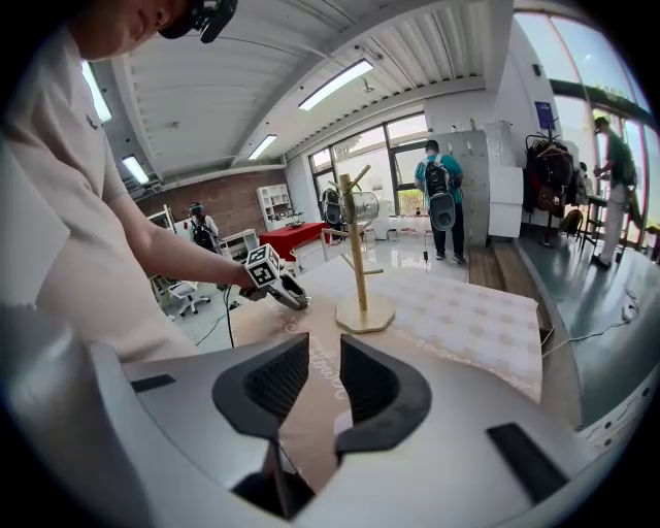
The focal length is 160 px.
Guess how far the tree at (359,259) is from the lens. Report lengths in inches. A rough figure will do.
Estimated at 13 in.
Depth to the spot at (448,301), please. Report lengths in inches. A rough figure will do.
It's roughly 14 in from the lens.
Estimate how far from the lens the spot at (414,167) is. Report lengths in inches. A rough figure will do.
About 110 in from the camera.
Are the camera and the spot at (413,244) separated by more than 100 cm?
Yes
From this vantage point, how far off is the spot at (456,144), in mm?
Looks like 1616 mm.
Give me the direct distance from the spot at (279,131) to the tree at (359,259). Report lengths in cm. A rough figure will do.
Straight line: 421 cm.
